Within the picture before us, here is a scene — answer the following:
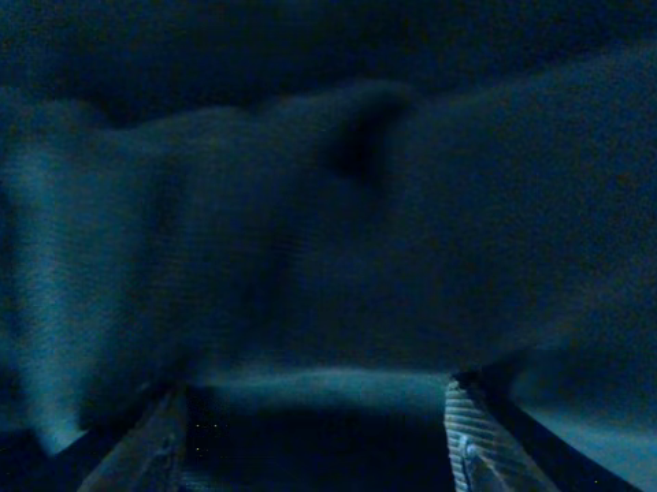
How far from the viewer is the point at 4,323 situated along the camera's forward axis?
0.286ft

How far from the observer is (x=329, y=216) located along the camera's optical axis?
0.271ft

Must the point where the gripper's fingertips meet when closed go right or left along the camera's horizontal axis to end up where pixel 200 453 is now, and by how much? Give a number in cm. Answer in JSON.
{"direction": "left", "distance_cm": 2.4}

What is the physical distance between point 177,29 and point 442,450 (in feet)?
0.332

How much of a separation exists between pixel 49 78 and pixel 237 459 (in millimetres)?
87

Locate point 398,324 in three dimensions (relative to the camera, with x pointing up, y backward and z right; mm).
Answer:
(-15, -87, 14)

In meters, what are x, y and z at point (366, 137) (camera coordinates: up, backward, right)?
(0.020, -0.082, 0.007)

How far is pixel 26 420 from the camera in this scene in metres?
0.091

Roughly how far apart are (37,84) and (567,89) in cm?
9.9

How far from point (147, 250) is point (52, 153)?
0.081 feet

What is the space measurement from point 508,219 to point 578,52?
0.106 ft

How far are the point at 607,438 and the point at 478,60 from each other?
0.083 metres

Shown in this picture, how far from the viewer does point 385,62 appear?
85 mm

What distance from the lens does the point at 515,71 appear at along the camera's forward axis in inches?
3.26

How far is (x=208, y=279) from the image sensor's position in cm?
8.2

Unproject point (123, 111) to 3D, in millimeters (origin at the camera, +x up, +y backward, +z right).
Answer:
(27, -86, -40)

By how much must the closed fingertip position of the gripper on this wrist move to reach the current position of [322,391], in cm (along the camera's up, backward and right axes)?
(0.3, 0.0, 0.2)

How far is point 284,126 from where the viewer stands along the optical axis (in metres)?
0.079

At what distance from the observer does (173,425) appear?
0.285 ft

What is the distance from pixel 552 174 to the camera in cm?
8.2

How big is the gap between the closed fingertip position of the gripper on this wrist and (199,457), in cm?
2.7
